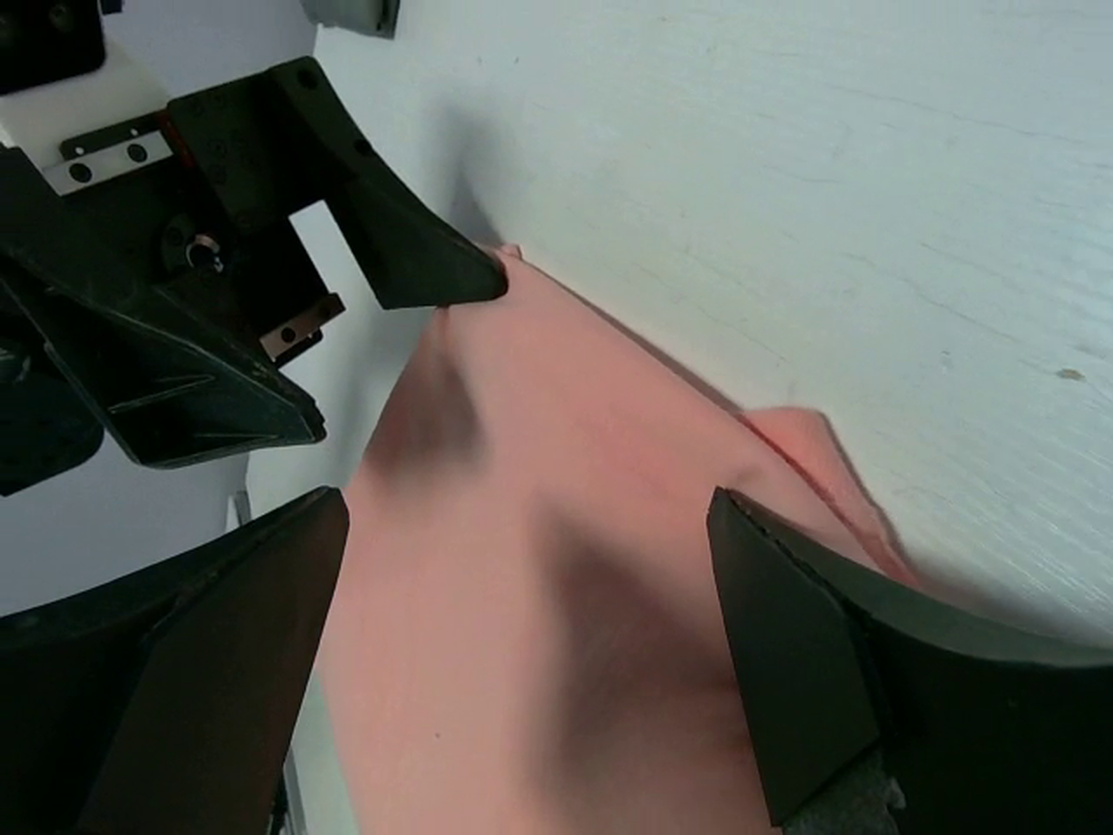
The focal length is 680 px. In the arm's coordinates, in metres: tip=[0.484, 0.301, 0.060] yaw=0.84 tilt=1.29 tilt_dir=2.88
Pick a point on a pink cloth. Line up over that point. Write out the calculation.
Pink cloth: pixel (527, 660)
Where the gripper would land: (646, 507)
Gap right in the picture ≈ -0.037 m
Gap up in the picture ≈ -0.041 m
Picture right, in the arm's axes = (cos(yaw), sin(yaw)) = (cos(0.84), sin(0.84)) = (0.667, 0.745)
Picture up, in the arm's axes = (-sin(yaw), cos(yaw)) = (-0.745, 0.667)
Move = gap right × picture right + gap up × picture up = -0.037 × (0.667, 0.745) + (-0.041) × (-0.745, 0.667) = (0.006, -0.055) m
Target = tip + move = (0.484, 0.301) + (0.006, -0.055) = (0.490, 0.246) m
Length of the move = √(0.006² + (-0.055)²) = 0.055 m
Lined up before the move (within 0.02 m)? 0.055 ≥ 0.02, so no
